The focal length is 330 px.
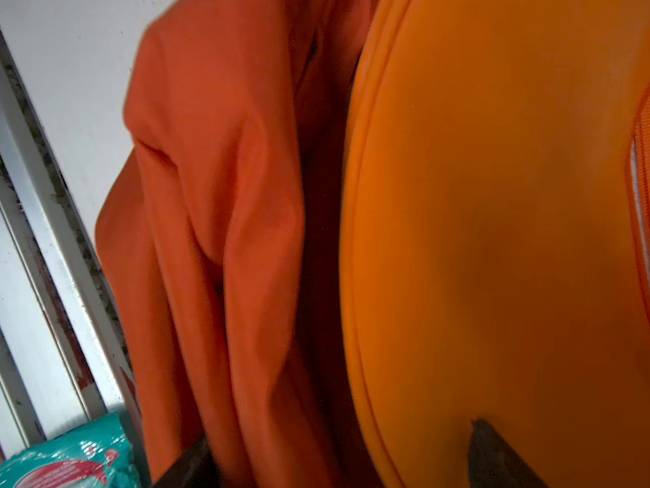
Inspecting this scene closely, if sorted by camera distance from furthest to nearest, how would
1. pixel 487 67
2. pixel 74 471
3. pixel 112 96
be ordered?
1. pixel 112 96
2. pixel 74 471
3. pixel 487 67

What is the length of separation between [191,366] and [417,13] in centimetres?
9.5

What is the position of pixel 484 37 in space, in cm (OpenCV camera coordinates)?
(4.3, -5.1, 8.6)

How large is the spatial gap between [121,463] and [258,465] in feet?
0.379

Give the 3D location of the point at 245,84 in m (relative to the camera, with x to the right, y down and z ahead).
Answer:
(-0.015, -0.029, 0.065)

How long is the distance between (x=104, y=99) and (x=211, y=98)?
0.140 meters

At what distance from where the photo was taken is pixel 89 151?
171 mm

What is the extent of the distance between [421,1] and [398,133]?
0.029 metres

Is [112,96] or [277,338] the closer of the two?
[277,338]

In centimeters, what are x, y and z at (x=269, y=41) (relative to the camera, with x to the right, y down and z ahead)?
(-1.1, -3.8, 6.9)

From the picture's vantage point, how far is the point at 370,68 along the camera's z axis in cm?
8.1

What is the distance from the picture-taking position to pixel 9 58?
17.7cm

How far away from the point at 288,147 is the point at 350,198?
21 mm

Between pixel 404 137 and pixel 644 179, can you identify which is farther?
pixel 644 179

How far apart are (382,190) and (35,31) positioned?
0.655 feet

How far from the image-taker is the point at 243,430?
70mm

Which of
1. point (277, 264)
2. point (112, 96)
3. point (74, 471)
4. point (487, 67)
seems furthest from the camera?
point (112, 96)

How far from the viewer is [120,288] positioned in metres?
0.105

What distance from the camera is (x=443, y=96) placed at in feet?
0.281

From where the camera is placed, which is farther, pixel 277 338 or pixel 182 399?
pixel 182 399

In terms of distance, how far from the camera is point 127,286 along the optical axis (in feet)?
0.338

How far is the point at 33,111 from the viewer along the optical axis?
0.177m

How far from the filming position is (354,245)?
0.081 m
